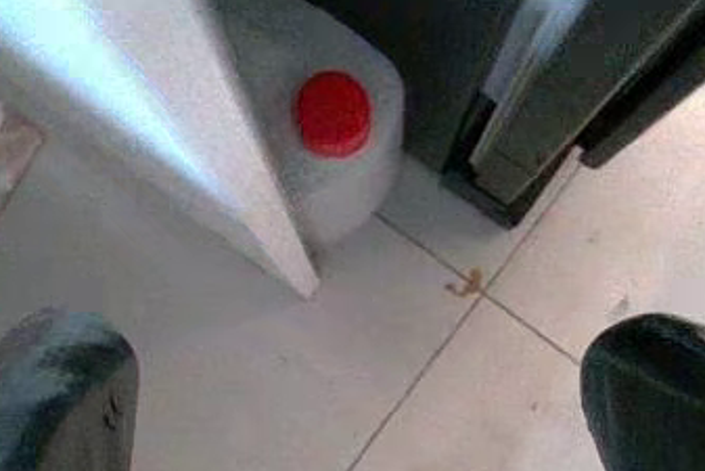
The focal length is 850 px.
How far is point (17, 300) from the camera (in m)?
0.711
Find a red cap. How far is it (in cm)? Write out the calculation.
Pixel: (333, 111)
Edges: (333, 72), (333, 158)
Apparent span = 158 − 72 = 86 px
Real span ≈ 4.4 cm
Distance = focal length × real span / apparent span = 850 × 4.4 / 86 = 43.5 cm
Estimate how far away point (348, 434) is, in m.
0.668
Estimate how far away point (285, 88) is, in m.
0.450
